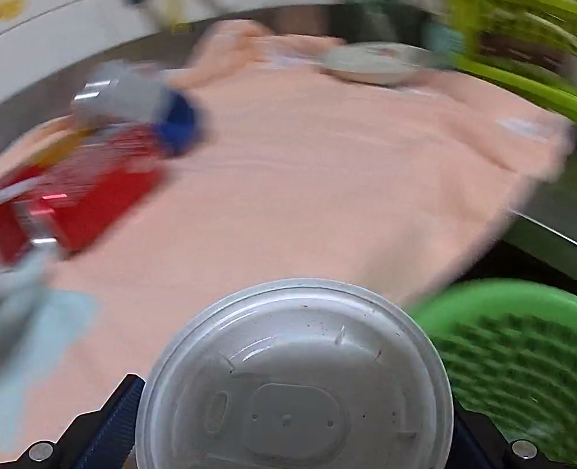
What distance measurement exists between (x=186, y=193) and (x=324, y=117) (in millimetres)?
169

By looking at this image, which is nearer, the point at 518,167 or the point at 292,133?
the point at 518,167

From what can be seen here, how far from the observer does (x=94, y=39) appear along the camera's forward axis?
459 millimetres

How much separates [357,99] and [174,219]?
265mm

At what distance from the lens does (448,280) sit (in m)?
0.245

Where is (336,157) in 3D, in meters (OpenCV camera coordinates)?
(0.039, -0.063, 0.286)

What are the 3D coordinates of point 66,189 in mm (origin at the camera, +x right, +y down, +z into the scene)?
(-146, -34, 203)

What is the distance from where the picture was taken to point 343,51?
537 mm

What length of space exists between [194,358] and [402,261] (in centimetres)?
15.8

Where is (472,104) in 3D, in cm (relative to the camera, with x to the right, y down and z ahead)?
(20.9, -15.5, 35.2)

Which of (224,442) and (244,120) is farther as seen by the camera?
(244,120)

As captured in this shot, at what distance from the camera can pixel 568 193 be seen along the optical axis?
24.6 centimetres

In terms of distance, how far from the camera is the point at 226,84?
52.1cm

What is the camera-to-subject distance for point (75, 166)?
21.3cm

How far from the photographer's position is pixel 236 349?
111 mm

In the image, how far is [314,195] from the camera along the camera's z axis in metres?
0.248

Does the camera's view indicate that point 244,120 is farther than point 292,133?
Yes

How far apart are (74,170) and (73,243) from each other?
50 mm

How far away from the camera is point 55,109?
1.462 ft

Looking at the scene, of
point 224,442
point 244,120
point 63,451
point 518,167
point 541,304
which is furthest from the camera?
point 244,120

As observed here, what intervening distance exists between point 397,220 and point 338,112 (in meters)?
0.189

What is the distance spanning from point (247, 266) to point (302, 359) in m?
0.098

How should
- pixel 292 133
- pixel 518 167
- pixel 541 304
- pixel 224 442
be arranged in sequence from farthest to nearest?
pixel 292 133, pixel 518 167, pixel 541 304, pixel 224 442
